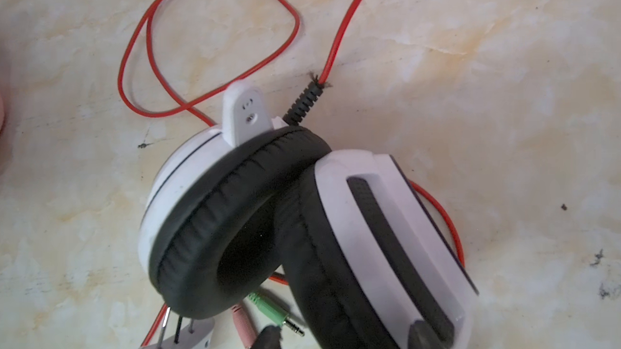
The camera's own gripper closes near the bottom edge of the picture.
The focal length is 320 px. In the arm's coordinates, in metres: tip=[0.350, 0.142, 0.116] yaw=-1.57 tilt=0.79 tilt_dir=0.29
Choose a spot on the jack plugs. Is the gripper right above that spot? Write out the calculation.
Jack plugs: pixel (275, 310)
Going straight down, the gripper lands at: (344, 334)
Gap right in the picture ~ -0.070 m
Gap up in the picture ~ -0.009 m (measured in the arm's xy plane; from this camera angle, the point appears above the landing spot)
Picture right, in the arm's axes = (cos(yaw), sin(yaw)) = (cos(-1.57), sin(-1.57)) = (0.001, -1.000)
Picture up, in the arm's axes = (-sin(yaw), cos(yaw)) = (1.000, 0.001)
Move = gap right * picture right + gap up * picture up = -0.070 * (0.001, -1.000) + (-0.009) * (1.000, 0.001) = (-0.009, 0.070) m
Goal = tip + move = (0.350, 0.142) + (-0.009, 0.070) = (0.341, 0.212) m
Length of the move = sqrt((-0.009)**2 + 0.070**2) = 0.071 m
Lined up (within 0.02 m)? 0.071 >= 0.02, so no
